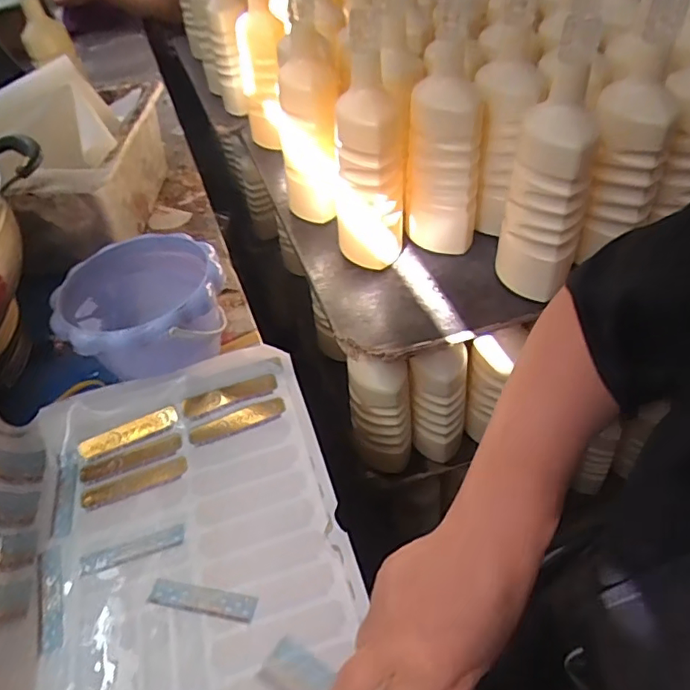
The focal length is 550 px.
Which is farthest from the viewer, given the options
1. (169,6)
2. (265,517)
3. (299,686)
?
(169,6)

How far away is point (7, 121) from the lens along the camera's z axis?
27.00 inches

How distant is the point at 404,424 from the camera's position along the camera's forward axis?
0.68 metres

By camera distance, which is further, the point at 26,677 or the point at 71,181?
the point at 71,181

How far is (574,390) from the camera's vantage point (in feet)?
1.17

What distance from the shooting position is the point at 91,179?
1.989ft

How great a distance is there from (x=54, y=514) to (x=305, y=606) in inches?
9.73

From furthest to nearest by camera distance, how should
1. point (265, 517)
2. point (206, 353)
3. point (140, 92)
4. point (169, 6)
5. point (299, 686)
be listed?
point (169, 6)
point (140, 92)
point (206, 353)
point (265, 517)
point (299, 686)

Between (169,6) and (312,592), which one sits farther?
(169,6)

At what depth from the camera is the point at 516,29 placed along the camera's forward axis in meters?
0.58

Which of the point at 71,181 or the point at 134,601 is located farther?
the point at 71,181

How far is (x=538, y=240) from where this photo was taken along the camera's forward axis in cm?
53.1

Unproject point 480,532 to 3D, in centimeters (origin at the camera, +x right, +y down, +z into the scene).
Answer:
(8.5, 11.7, 34.5)

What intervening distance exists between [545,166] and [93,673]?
0.53 meters

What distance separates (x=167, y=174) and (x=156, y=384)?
0.49 m

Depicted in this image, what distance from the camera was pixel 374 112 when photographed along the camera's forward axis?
51.5 centimetres

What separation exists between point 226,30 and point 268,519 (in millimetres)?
790

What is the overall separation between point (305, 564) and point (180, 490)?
13.5 centimetres

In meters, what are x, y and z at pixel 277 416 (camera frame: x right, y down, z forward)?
(-0.064, 0.069, 0.526)

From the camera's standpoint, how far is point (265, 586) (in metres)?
0.42

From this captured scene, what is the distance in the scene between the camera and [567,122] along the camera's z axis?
1.523 ft

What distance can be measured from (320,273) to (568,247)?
0.27 m

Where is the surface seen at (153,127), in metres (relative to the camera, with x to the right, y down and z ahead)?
(-0.291, -0.329, 0.836)
